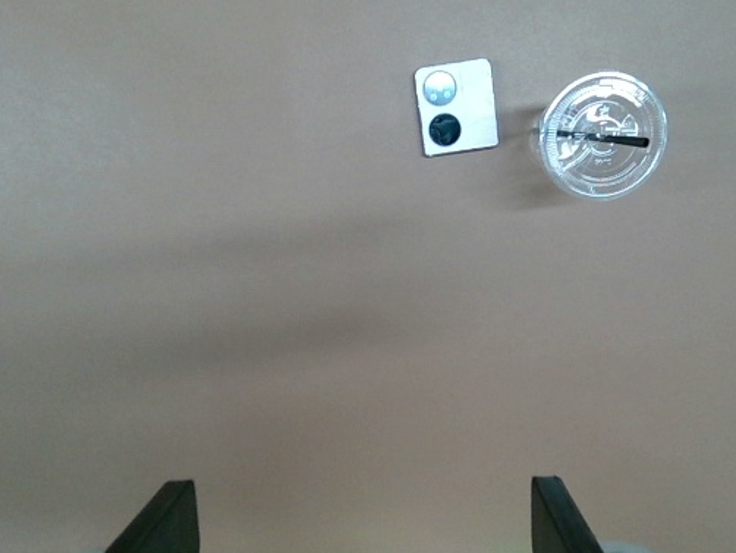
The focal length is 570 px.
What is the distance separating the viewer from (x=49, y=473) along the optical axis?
0.71 meters

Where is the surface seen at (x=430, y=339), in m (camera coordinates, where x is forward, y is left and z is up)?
(0.625, -0.069, -0.070)

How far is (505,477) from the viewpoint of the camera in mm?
655

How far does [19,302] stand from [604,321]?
2.135 ft

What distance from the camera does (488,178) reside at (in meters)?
0.58

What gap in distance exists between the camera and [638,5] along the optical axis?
0.53 meters

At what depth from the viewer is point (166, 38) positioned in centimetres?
57.7

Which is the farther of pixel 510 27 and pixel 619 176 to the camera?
pixel 510 27

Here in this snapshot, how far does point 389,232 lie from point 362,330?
0.373 ft

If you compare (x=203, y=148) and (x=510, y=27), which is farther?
(x=203, y=148)

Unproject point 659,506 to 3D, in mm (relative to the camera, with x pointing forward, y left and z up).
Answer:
(646, -345, -273)

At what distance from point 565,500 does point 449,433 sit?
0.54 metres

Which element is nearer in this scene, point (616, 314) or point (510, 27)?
point (510, 27)

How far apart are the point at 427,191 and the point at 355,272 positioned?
115 millimetres

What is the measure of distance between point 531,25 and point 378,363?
1.255ft

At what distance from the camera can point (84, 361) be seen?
0.67 m

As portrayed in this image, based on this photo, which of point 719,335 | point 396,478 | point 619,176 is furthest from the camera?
point 396,478

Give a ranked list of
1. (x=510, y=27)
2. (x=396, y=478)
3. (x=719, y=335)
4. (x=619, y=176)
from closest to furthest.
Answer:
(x=619, y=176), (x=510, y=27), (x=719, y=335), (x=396, y=478)

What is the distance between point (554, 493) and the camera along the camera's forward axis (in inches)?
5.20

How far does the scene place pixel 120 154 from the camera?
609mm

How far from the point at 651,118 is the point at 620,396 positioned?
1.089 ft

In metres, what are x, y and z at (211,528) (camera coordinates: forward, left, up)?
(0.707, 0.192, -0.312)

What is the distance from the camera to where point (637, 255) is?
0.58 meters
